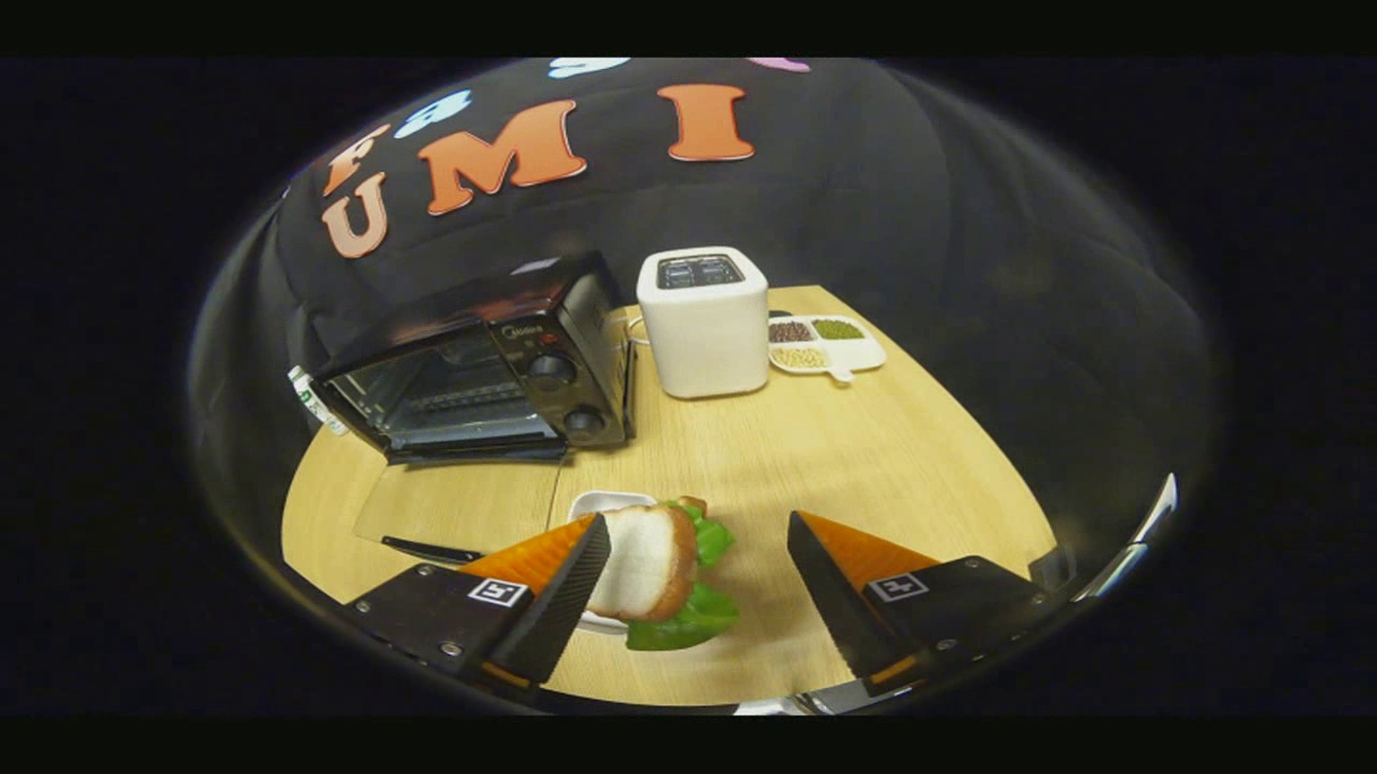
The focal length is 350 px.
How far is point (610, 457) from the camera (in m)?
0.335
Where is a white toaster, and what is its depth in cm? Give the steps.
Pixel: (719, 340)
Edges: (645, 327), (767, 316)
Span in the image = sqrt((767 - 645)^2 + (327 - 316)^2) = 122 px
Actual span: about 11.0 cm
Depth = focal length * actual span / span in the image = 350 * 11.0 / 122 = 31.6 cm
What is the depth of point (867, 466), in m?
0.290
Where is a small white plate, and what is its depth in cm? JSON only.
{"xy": [595, 501], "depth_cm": 26.0}
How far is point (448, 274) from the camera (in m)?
0.621
